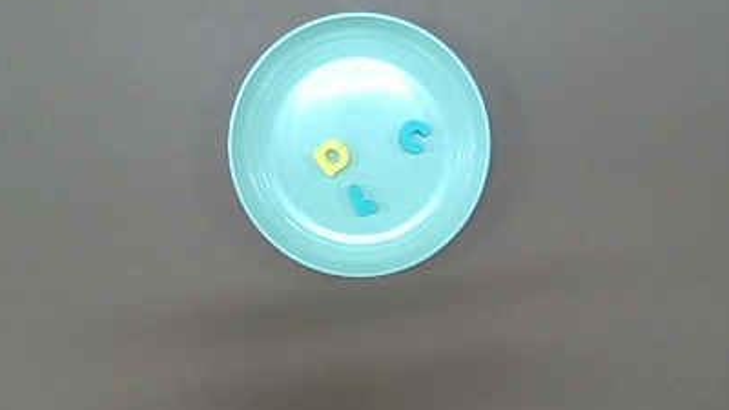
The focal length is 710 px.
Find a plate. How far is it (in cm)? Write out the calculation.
Location: (359, 141)
Opposite edges: (359, 13), (359, 276)
Size in pixels = 276 − 13 = 263 px
Real size ≈ 19.7 cm
Depth = focal length × real size ÷ size in pixels = 710 × 19.7 ÷ 263 = 53.2 cm
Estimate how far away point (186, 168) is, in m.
0.56
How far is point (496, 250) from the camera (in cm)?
57.2
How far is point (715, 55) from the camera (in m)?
0.55
